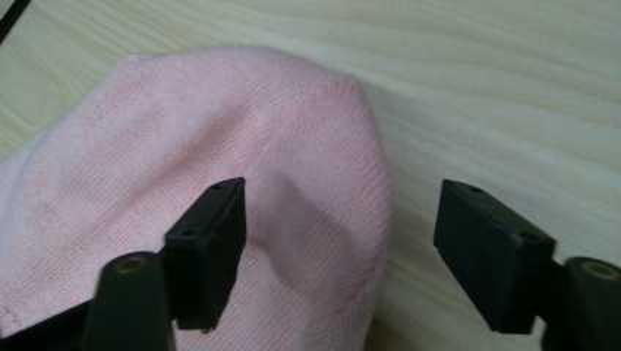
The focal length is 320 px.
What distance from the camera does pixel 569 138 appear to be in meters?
0.122

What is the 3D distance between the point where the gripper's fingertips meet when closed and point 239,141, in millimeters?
40

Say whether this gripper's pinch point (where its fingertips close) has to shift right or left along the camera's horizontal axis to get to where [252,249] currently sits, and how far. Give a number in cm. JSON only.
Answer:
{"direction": "left", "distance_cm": 2.7}

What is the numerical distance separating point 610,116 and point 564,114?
15mm

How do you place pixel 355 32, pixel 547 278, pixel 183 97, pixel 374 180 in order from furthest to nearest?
1. pixel 355 32
2. pixel 183 97
3. pixel 374 180
4. pixel 547 278

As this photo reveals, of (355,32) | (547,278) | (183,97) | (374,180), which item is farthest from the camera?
(355,32)

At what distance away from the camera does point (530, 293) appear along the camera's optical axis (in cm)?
6.5

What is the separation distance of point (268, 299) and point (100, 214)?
80mm

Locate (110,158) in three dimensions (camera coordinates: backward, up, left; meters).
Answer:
(-0.121, 0.006, 0.076)

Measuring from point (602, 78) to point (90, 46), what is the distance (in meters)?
0.253

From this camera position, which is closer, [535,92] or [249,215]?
[249,215]

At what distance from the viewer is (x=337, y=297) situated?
0.299ft

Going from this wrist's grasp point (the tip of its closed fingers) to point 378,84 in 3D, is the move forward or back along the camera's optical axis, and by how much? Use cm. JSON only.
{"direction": "forward", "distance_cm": 3.1}

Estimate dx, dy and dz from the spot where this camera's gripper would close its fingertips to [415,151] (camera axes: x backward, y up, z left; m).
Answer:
(-0.022, 0.017, -0.036)

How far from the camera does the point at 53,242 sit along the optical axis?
13.1cm

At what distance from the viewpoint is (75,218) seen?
0.131 metres

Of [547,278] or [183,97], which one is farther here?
[183,97]

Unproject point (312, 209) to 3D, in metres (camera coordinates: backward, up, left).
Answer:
(-0.101, -0.011, -0.001)

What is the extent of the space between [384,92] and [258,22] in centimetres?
7.6

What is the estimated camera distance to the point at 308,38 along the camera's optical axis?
0.508 feet

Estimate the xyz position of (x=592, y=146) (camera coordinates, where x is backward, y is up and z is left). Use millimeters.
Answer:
(-120, 11, -107)

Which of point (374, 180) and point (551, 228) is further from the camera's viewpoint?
point (551, 228)

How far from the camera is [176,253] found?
0.207ft

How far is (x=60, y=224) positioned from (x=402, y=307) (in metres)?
0.143

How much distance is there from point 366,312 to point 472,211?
0.041 metres

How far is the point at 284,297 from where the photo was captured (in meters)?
0.103

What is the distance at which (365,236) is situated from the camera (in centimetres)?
9.1
